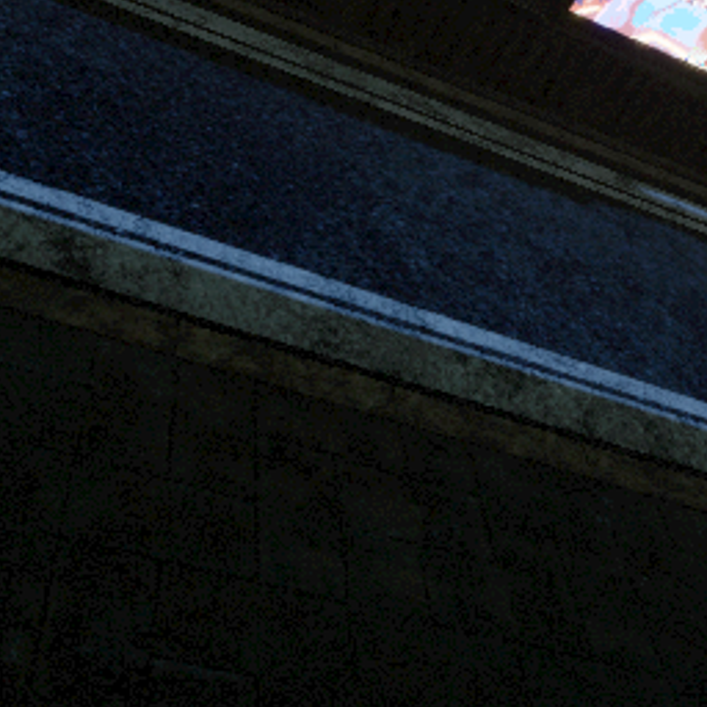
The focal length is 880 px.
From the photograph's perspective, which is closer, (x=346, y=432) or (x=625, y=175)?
(x=346, y=432)

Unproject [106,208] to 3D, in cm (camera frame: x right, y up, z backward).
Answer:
(-143, 84, -497)

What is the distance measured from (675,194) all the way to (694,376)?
3.46 meters

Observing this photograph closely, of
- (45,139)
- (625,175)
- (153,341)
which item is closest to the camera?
(153,341)

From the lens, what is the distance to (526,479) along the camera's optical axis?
4.96 meters

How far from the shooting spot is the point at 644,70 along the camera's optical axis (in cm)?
932

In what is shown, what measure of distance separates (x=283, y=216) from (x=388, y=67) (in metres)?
3.36

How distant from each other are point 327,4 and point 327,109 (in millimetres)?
1795

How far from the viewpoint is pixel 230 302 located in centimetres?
488

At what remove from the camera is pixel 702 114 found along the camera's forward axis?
9.72 metres

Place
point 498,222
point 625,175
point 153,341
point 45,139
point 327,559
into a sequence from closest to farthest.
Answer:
point 327,559 → point 153,341 → point 45,139 → point 498,222 → point 625,175

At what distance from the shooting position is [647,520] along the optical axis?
205 inches

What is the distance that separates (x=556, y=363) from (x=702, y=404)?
4.02 ft

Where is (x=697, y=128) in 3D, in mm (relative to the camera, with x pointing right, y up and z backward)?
(3528, 2343, -9821)

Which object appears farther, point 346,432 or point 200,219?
point 200,219

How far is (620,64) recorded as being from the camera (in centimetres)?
925

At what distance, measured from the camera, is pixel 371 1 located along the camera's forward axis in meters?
8.53

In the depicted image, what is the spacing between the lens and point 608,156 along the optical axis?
940 cm

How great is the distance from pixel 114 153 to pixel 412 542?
3030 mm

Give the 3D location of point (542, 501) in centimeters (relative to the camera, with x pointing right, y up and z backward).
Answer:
(99, -79, -489)

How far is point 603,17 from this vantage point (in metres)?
8.96

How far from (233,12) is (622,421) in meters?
4.91
